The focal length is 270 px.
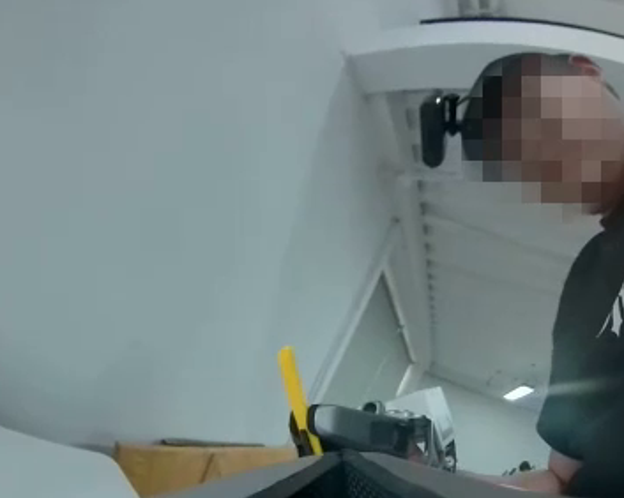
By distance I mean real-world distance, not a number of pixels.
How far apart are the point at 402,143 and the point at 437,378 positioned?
527.3cm

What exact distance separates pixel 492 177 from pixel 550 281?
111.7cm

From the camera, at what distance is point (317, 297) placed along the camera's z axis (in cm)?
136.1

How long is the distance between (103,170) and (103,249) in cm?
18.5

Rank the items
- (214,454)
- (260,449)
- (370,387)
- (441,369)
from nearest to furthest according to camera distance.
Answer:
(214,454)
(260,449)
(370,387)
(441,369)

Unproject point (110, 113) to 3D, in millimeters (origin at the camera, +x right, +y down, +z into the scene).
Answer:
(-458, -337, 540)

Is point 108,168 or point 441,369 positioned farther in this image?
point 441,369

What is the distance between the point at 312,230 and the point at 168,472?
109.9 centimetres

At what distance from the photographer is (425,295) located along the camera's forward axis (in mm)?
2863

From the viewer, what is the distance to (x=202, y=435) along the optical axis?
830 millimetres

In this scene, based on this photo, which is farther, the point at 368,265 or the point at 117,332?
the point at 368,265

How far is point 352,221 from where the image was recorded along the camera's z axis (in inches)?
59.42

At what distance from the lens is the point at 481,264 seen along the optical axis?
7.068 ft

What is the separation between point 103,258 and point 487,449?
6.22 m

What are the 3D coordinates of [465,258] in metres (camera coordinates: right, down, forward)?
(1.385, 0.037, 2.230)

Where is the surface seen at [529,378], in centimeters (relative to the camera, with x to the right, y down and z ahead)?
(345.1, 184.8, 309.5)

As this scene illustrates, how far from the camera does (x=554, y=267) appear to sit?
1.67 meters

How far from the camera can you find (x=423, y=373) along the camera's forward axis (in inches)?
195.04

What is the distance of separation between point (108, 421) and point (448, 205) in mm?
2277

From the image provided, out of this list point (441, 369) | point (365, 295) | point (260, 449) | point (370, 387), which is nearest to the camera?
point (260, 449)

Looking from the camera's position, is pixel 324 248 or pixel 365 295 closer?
pixel 324 248

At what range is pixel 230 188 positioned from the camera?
0.85m

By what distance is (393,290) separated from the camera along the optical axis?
2736 mm
